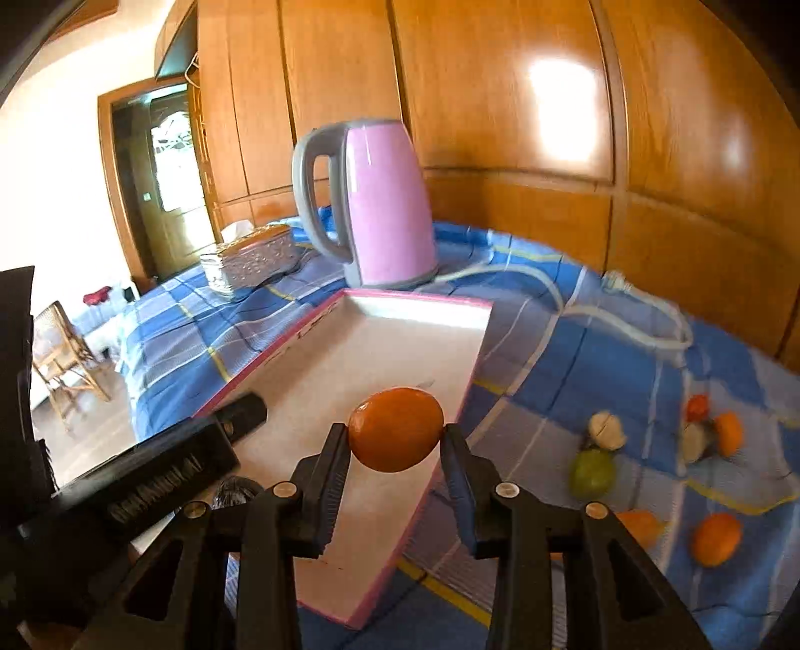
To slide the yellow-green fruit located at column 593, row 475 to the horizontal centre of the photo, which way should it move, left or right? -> left
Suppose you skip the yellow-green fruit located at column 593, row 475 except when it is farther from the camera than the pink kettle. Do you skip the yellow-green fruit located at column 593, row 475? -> yes
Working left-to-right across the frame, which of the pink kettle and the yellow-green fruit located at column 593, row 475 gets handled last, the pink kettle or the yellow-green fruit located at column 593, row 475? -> the yellow-green fruit
